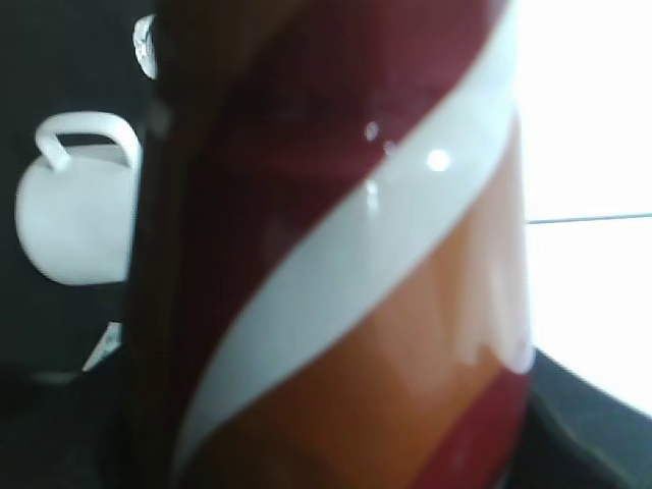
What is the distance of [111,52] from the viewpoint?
347mm

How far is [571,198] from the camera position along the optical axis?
509mm

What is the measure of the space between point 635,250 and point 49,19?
53.8cm

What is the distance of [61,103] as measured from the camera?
0.962ft

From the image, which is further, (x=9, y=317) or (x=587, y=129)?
(x=587, y=129)

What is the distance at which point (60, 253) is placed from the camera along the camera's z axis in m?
0.249

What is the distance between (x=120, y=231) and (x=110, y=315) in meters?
0.099

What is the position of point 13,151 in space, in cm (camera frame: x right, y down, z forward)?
(-15.8, -3.8, 25.4)

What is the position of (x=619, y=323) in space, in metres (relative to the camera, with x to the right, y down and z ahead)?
(0.294, 0.098, 0.508)

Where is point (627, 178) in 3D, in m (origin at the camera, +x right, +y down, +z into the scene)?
(0.302, -0.048, 0.510)

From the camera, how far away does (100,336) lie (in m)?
0.301

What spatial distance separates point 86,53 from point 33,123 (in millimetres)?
76

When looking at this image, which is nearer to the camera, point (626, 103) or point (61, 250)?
point (61, 250)

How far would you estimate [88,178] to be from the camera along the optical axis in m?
0.240

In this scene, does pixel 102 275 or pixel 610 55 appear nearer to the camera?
pixel 102 275

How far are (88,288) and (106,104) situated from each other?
0.124 meters

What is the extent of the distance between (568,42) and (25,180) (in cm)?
48.6

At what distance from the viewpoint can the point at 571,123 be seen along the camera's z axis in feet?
1.653

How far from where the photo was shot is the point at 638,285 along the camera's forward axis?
0.507 m

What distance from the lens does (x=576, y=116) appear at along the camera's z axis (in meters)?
0.503

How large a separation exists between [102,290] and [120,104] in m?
0.131
